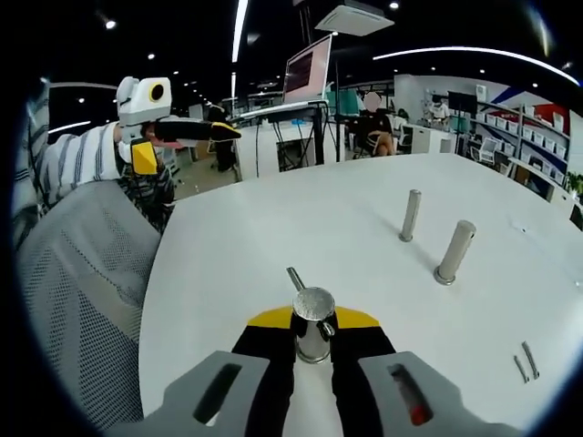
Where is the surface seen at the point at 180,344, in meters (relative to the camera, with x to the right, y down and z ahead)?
(-0.104, 0.103, 0.114)

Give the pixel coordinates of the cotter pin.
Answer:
(295, 277)

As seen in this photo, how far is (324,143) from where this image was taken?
189.8cm

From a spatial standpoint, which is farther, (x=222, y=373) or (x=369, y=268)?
(x=369, y=268)

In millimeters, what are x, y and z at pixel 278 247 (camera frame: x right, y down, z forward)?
(-30, 28, 224)

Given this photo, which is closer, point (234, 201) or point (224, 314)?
point (224, 314)

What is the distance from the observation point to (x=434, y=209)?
273 mm

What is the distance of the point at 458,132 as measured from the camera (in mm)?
2413

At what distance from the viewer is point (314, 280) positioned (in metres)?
0.18

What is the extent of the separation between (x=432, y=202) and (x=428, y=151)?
303.5 centimetres

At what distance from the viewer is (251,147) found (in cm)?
177.5

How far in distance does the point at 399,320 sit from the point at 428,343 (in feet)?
0.11

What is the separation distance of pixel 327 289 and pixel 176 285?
0.16m

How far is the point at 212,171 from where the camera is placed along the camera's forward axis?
134.60 inches

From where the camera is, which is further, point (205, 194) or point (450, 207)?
point (205, 194)

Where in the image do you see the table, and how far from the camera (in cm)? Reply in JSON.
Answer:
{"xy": [301, 209], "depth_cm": 29.7}

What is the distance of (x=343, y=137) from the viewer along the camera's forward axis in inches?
76.41

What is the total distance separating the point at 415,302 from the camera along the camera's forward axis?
0.458ft

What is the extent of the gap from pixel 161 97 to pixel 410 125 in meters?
3.65
